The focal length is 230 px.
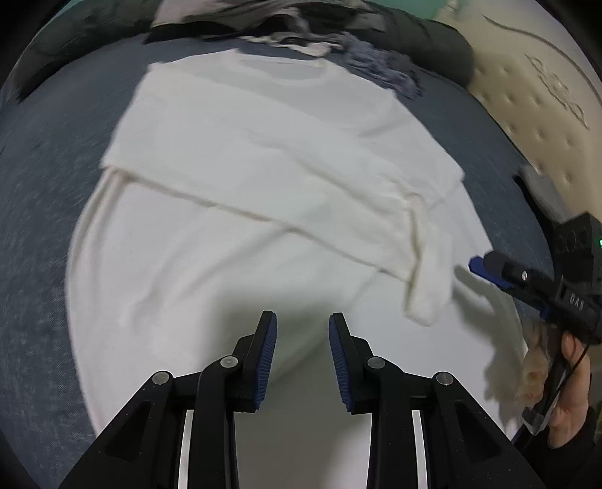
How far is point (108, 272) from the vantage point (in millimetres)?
129

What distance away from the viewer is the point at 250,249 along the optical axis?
16.8 centimetres

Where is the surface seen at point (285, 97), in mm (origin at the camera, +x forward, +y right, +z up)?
(255, -22, 211)

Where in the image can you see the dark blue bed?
(34,233)

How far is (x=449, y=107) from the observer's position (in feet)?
1.536

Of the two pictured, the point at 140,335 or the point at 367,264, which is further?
the point at 367,264

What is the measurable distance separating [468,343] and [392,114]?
1.163 ft

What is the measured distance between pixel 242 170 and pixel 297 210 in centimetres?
6.1

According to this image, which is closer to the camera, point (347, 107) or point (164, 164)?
point (164, 164)

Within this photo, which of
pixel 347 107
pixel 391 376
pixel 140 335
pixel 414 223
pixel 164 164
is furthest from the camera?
pixel 347 107

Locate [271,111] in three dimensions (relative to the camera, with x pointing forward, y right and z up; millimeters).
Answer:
(234, -35, 172)

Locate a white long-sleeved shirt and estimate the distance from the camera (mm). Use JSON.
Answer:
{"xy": [240, 196], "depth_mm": 179}

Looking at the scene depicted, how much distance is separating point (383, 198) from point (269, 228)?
4.89 inches

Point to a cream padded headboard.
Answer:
(534, 90)

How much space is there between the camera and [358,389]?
0.066 meters

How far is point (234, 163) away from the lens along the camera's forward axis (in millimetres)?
190

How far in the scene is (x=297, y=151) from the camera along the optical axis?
0.703 feet

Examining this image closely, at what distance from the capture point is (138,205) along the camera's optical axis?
15.2 centimetres

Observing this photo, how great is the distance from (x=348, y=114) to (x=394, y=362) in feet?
0.991

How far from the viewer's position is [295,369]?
14.8cm
